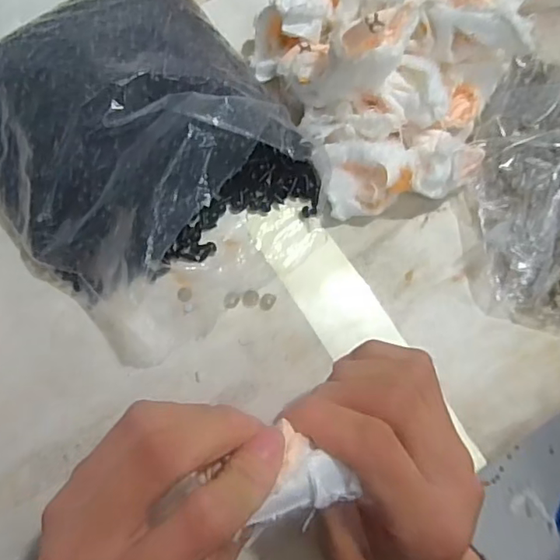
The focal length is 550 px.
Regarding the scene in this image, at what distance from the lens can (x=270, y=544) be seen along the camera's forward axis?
31.0 cm

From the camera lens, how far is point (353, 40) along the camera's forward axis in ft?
1.012

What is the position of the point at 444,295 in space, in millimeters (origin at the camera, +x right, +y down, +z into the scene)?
(98, 8, 358)

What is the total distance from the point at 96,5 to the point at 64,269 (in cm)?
18.3

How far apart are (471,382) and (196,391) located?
162 mm

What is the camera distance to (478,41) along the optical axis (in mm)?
332

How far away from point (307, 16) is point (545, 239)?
201mm

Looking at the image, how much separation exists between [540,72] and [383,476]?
0.976 ft

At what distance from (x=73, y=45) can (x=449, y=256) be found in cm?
27.3

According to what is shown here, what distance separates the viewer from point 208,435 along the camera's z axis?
199mm

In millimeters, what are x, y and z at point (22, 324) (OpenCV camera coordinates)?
(-161, 27, 320)

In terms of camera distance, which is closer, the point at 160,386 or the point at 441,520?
the point at 441,520

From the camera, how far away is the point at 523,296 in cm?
35.2

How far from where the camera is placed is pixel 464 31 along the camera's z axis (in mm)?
331

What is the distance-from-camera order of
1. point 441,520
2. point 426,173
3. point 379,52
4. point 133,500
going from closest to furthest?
point 133,500 < point 441,520 < point 379,52 < point 426,173

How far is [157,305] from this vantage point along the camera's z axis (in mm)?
336

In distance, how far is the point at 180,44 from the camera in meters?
0.338

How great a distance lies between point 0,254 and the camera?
331 mm

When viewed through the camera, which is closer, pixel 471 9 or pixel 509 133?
pixel 471 9

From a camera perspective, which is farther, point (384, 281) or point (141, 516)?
point (384, 281)

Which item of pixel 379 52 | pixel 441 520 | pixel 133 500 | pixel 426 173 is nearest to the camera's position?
pixel 133 500

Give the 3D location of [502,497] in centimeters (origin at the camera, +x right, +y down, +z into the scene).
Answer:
(36.9, 36.8, 103.1)

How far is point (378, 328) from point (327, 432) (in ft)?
0.461
